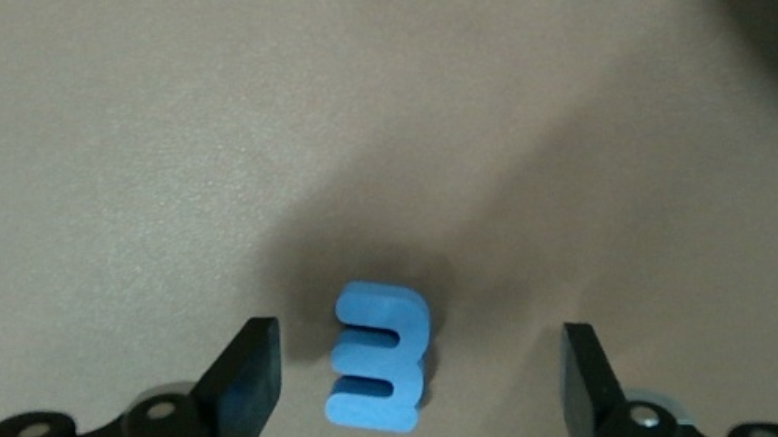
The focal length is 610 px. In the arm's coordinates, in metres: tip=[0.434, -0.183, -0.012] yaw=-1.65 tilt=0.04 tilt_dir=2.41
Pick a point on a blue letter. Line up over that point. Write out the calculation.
Blue letter: at (378, 357)
Going straight down, the gripper lands at: (420, 361)
Gap right in the picture ~ -0.010 m
Gap up in the picture ~ 0.007 m
Picture right, in the arm's axes = (cos(yaw), sin(yaw)) = (cos(-1.65), sin(-1.65)) = (-0.079, -0.997)
Picture up, in the arm's axes = (-sin(yaw), cos(yaw)) = (0.997, -0.079)
Move = gap right * picture right + gap up * picture up = -0.010 * (-0.079, -0.997) + 0.007 * (0.997, -0.079) = (0.008, 0.009) m
Goal = tip + move = (0.434, -0.183) + (0.008, 0.009) = (0.442, -0.174) m
Distance to move = sqrt(0.008**2 + 0.009**2) = 0.012 m
Lined up before the move (within 0.02 m)? 0.012 < 0.02, so yes
